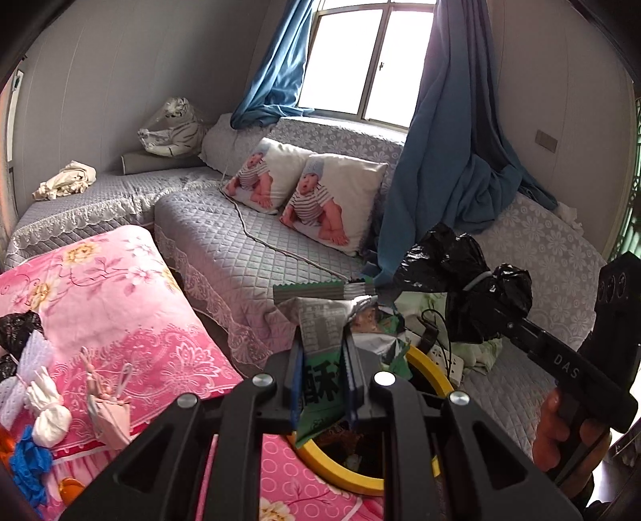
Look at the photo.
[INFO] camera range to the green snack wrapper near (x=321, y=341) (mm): 105
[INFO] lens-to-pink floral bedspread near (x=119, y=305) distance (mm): 265
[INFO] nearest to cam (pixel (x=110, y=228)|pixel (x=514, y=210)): pixel (x=514, y=210)
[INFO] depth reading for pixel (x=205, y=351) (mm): 278
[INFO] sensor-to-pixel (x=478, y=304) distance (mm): 159
